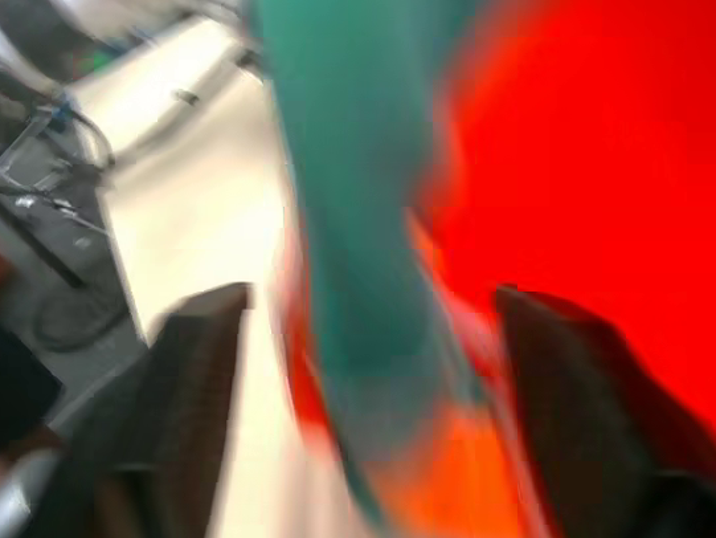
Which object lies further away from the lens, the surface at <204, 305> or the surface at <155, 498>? The surface at <204, 305>
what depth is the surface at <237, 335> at 8.9 cm
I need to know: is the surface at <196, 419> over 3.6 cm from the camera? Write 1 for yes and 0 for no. 1
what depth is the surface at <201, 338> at 7.3 cm
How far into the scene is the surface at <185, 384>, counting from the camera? 6.5 cm
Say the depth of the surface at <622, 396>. 6.5 cm
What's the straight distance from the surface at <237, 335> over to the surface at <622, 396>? 5.8 cm
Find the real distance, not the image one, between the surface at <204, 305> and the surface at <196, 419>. 2.2 cm
